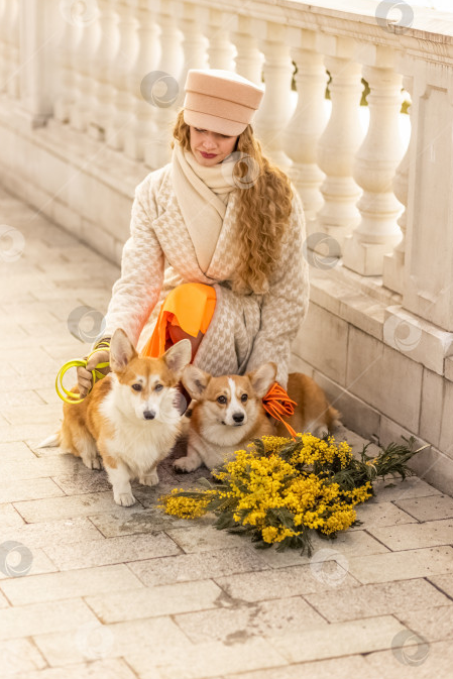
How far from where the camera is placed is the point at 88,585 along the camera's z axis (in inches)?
255

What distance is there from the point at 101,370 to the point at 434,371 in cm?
132

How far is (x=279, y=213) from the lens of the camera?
8149mm

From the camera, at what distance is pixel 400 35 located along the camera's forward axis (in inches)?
302

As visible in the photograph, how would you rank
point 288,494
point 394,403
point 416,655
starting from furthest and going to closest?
1. point 394,403
2. point 288,494
3. point 416,655

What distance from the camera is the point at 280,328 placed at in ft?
27.8

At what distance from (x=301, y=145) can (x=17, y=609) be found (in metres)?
4.07

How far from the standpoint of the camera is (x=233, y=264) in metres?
8.27

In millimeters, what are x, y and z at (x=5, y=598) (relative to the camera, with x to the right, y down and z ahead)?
(-692, 812, 6289)

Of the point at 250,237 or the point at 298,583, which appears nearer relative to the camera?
the point at 298,583

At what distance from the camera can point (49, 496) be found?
758 cm

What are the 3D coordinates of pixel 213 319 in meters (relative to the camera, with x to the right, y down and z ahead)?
(-0.05, -0.08, 8.27)

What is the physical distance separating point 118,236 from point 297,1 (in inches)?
165

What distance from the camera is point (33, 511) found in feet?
24.2

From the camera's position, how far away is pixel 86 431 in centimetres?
799

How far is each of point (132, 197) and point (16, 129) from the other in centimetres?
415

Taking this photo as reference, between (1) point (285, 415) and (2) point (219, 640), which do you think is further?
(1) point (285, 415)

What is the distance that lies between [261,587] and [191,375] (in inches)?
60.5

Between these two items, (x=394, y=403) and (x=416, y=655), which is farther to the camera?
(x=394, y=403)

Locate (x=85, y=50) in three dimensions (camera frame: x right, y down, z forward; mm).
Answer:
(-1003, -2049, 14269)

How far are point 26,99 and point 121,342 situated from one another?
8.84 meters

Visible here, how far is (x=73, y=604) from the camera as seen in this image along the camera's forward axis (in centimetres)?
626

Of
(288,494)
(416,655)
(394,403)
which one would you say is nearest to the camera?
(416,655)
